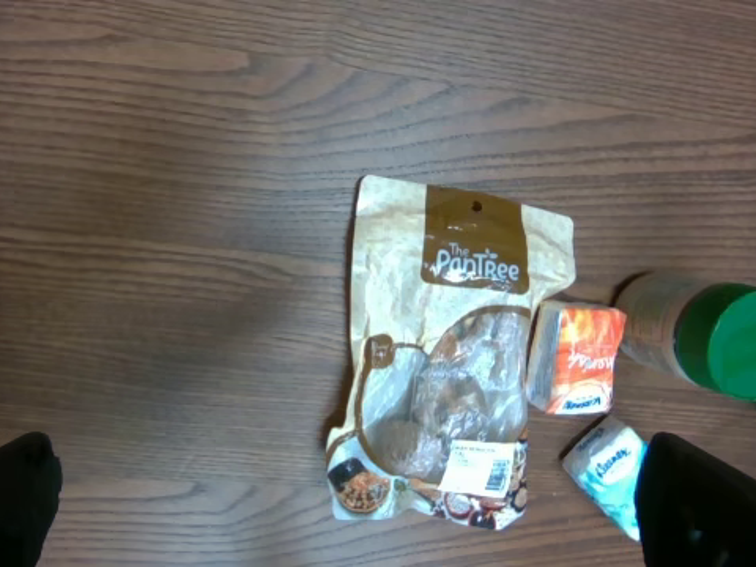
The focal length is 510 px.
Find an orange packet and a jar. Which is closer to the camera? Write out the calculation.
Orange packet: pixel (580, 329), depth: about 33.3 cm
Jar: pixel (720, 333), depth: about 28.6 cm
Depths: 28.6 < 33.3
Closer: jar
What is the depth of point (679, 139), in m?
0.35
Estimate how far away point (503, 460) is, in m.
0.34
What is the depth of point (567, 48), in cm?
33.8
